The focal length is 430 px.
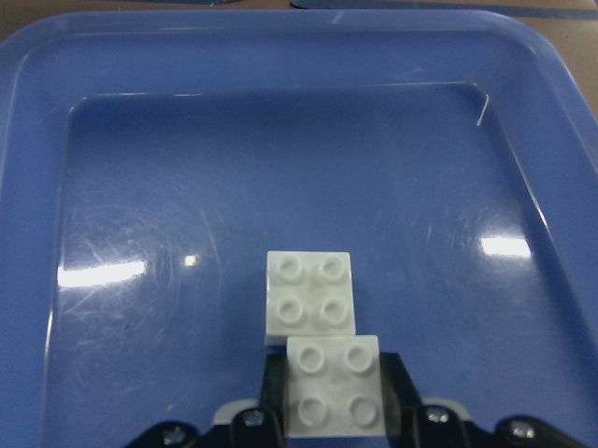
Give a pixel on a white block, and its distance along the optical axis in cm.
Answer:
(334, 385), 14.4 cm

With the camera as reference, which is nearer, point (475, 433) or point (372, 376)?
point (475, 433)

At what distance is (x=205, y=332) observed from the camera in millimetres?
169

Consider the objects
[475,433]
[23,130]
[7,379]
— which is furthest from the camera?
[23,130]

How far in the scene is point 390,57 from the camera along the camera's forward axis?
0.738 feet

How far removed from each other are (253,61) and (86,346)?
14.7 centimetres

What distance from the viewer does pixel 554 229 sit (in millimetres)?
205

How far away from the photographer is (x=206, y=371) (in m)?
0.162

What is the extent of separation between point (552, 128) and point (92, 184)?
0.216 m

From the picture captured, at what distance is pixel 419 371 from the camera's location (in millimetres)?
171

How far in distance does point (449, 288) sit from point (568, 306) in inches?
2.13

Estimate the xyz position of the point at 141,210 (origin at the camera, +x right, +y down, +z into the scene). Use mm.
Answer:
(-69, -6, 189)

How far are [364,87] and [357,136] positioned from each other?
0.109 feet

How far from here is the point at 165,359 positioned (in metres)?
0.163

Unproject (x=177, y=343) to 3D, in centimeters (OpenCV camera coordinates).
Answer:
(-4.7, 4.6, 16.6)

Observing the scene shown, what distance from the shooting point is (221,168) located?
0.664 feet

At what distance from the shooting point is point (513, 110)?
229 mm
